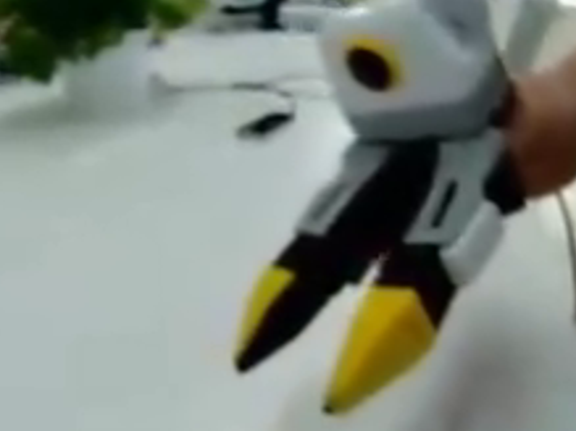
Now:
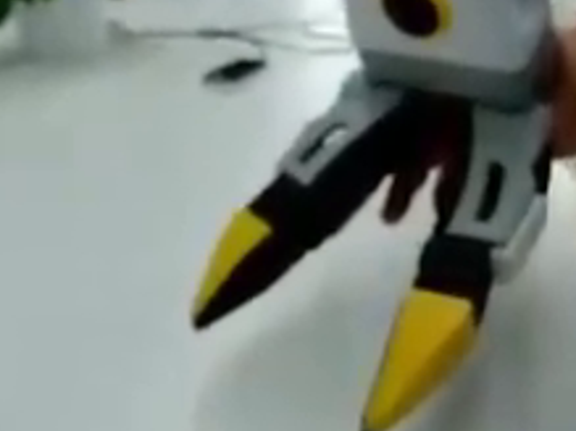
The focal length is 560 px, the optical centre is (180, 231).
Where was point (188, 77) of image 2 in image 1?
[222, 131]
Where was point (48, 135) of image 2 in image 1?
[96, 190]
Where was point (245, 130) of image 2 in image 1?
[275, 181]
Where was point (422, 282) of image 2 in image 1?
moved
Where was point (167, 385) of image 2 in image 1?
[192, 400]
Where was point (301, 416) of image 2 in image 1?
[296, 424]
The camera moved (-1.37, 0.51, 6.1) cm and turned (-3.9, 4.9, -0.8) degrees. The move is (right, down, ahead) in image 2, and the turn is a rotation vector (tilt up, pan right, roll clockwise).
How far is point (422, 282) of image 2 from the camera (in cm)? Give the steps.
Match in image 1: it moved, so can't triangulate
Depth ≈ 16.5 cm
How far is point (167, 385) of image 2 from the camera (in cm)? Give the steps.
Match in image 1: (192, 400)
Lens distortion: too large to triangulate
Depth ≈ 22.0 cm
